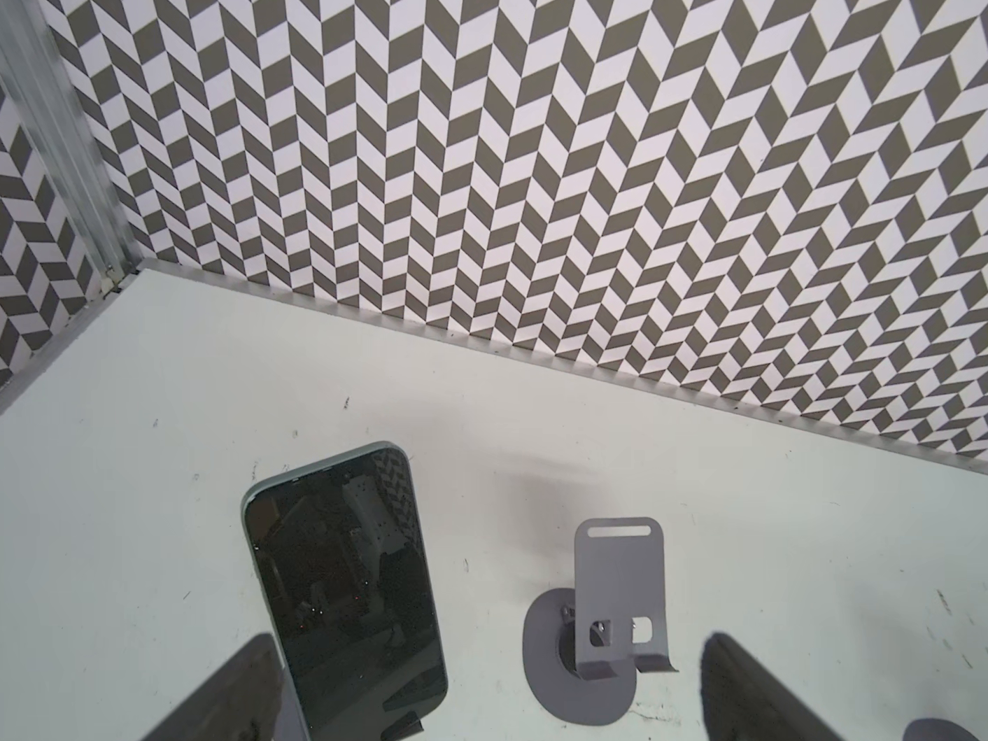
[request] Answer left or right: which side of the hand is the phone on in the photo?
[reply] Left
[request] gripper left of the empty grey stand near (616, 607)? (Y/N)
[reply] Y
